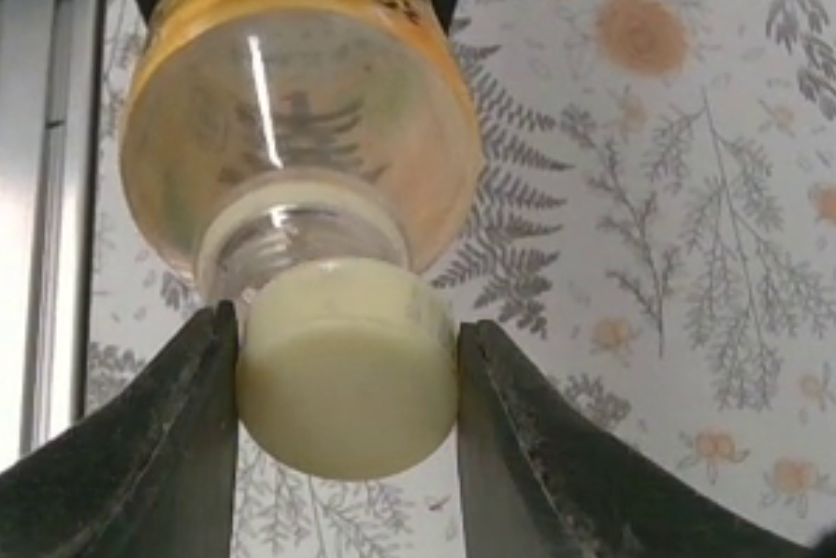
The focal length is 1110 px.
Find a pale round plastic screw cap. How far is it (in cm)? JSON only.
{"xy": [349, 365], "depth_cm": 13.6}
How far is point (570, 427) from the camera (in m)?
0.103
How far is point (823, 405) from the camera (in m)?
0.477
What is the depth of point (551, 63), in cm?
52.4
